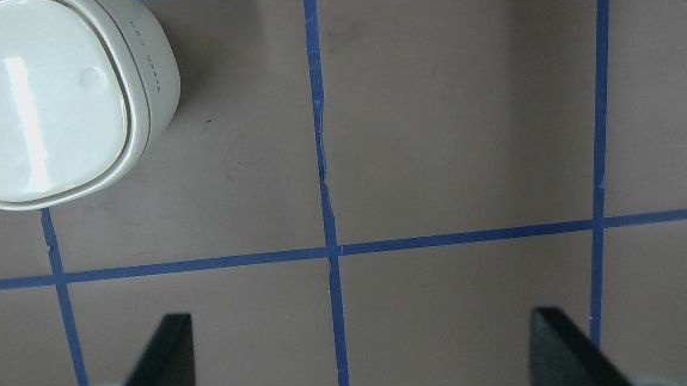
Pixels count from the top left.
What's the fingertip-to-target distance if the target is the round dimple?
[A] 23 cm [B] 36 cm
A
